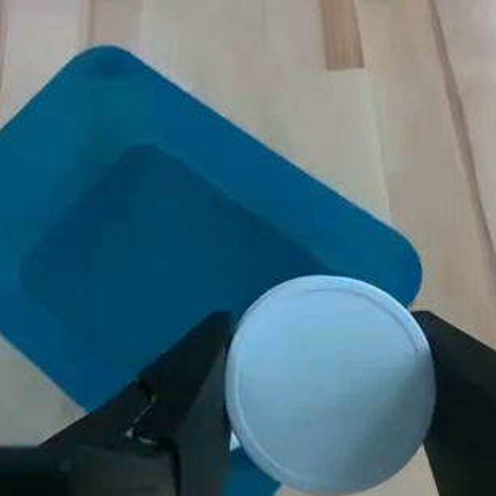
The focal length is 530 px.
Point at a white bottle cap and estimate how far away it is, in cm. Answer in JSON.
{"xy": [329, 360], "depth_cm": 8.7}
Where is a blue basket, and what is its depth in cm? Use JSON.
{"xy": [124, 218], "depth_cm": 28.7}
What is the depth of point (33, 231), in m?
0.278
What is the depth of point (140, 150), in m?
0.299
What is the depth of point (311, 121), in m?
0.303
